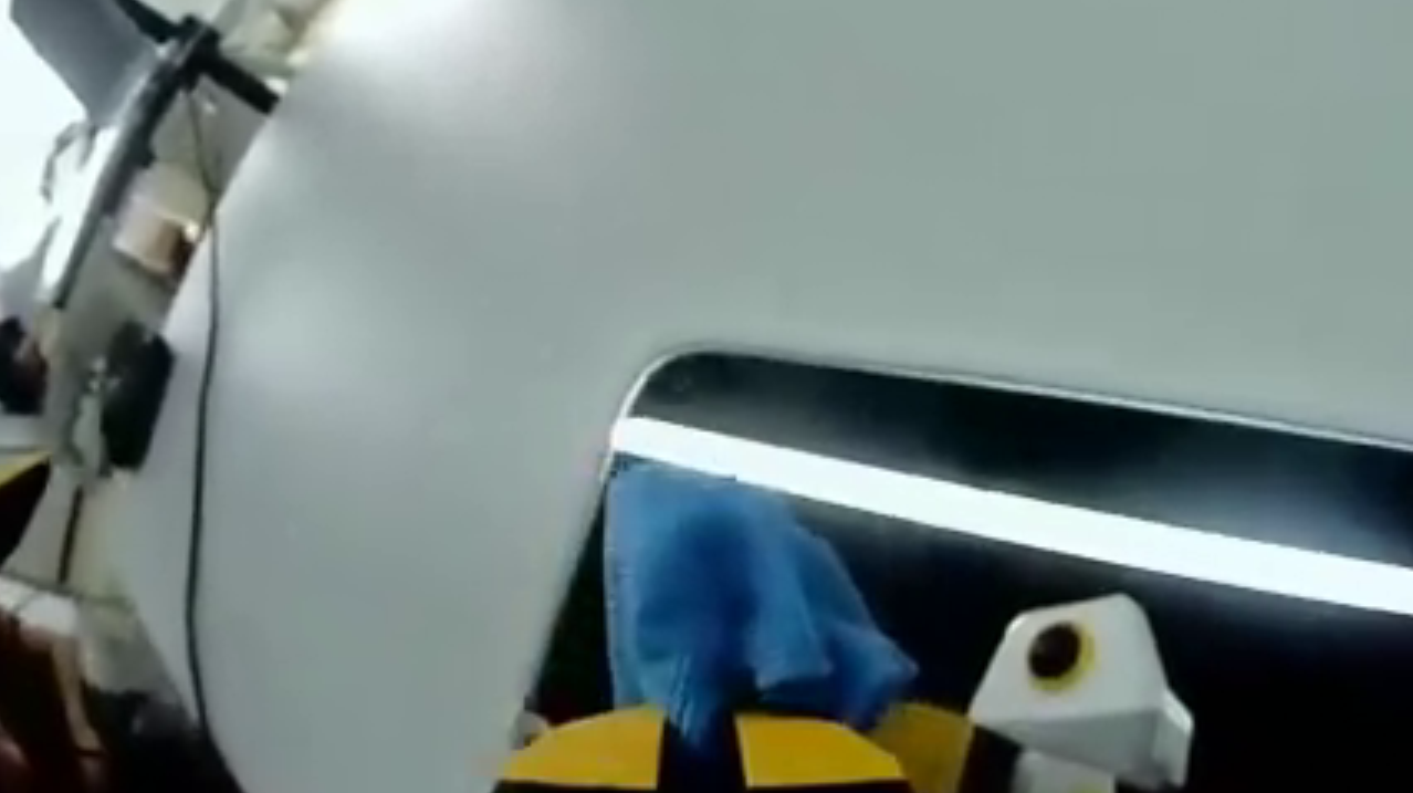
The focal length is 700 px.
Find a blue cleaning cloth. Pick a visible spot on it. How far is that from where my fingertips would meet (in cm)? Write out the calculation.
Where the fingertips would meet: at (726, 679), depth ≈ 12.8 cm
Blue cleaning cloth: at (738, 612), depth ≈ 10.6 cm
Ahead = object depth - fingertip depth = 10.6 - 12.8 = -2.2 cm
Right of the fingertips ≈ 0.0 cm
Down from the fingertips ≈ -2.1 cm
Total distance = √(ahead² + right² + down²) = √((-2.2)² + 0.0² + (-2.1)²) = 3.0 cm
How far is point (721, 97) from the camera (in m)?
0.20
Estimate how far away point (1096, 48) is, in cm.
14.0
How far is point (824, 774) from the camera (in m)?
0.08
